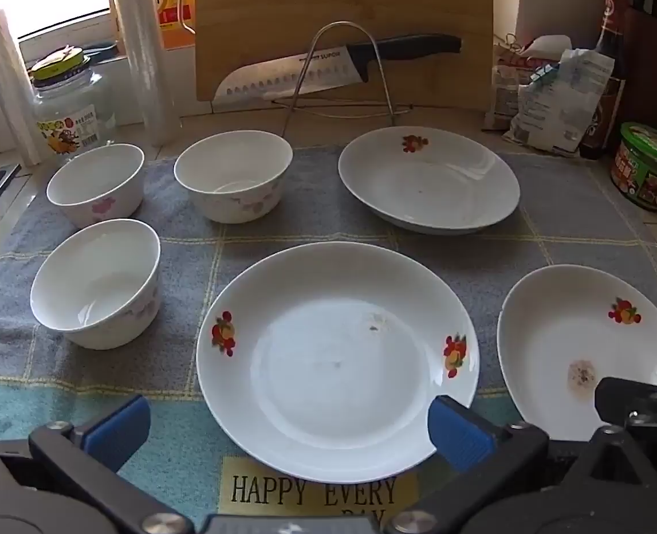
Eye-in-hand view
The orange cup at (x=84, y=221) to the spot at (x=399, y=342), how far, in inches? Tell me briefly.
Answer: I can't answer that: there isn't an orange cup in the photo.
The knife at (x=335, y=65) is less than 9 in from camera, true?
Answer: no
